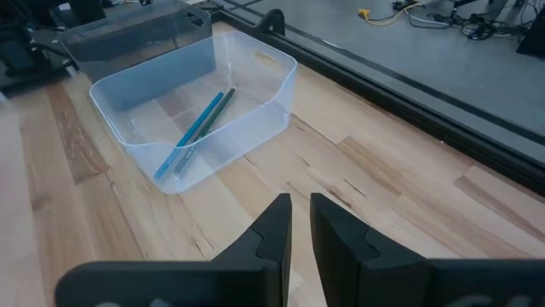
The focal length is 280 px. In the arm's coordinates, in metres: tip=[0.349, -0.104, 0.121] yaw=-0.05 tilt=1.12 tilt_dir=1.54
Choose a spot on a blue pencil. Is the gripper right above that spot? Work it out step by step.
Blue pencil: at (171, 158)
Spot straight below the gripper: (294, 306)
Offset right in the picture ≈ -0.108 m
Offset up in the picture ≈ 0.110 m
Picture right, in the arm's axes = (cos(yaw), sin(yaw)) = (cos(-0.05), sin(-0.05)) = (0.999, -0.050)
Picture up, in the arm's axes = (-sin(yaw), cos(yaw)) = (0.050, 0.999)
Move = offset right · picture right + offset up · picture up = -0.108 · (0.999, -0.050) + 0.110 · (0.050, 0.999) = (-0.102, 0.115) m
Goal = tip + move = (0.349, -0.104) + (-0.102, 0.115) = (0.247, 0.011) m
Distance to move = √((-0.102)² + 0.115²) = 0.154 m
Lined up (within 0.02 m)? 0.154 ≥ 0.02, so no
